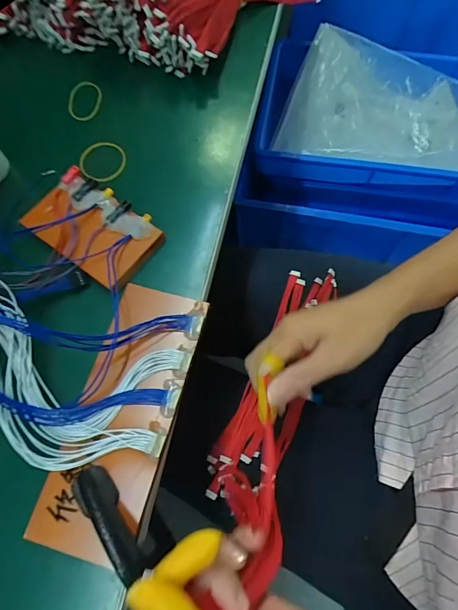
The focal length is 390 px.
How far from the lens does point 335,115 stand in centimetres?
72.2

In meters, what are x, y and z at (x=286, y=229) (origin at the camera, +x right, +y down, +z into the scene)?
(0.112, -0.149, 0.761)

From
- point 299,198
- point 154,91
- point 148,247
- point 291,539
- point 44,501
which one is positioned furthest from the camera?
point 299,198

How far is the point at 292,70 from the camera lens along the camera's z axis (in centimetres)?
78.3

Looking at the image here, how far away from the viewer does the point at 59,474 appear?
28.1 cm

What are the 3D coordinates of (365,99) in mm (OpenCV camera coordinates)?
(248, -374, 708)

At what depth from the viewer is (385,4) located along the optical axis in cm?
97.6

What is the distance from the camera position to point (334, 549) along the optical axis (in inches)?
15.06

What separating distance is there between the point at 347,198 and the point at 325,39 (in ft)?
0.946

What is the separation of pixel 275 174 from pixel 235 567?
26.12 inches

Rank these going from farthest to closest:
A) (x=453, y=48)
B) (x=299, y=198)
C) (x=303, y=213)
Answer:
1. (x=453, y=48)
2. (x=299, y=198)
3. (x=303, y=213)

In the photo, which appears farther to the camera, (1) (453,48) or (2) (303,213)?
(1) (453,48)

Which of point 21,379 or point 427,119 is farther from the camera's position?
point 427,119

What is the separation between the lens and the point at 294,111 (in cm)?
71.0

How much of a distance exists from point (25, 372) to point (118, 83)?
0.338m

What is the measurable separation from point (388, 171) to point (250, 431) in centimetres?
51.4

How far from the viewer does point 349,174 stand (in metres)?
0.701

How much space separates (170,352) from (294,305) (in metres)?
0.203

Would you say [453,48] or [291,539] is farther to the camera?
[453,48]

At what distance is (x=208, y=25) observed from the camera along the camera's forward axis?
42.0cm

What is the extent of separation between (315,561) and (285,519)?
0.047 metres

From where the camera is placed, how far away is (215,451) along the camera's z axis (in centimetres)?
41.9

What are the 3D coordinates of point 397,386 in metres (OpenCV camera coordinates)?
(0.174, 0.085, 0.404)
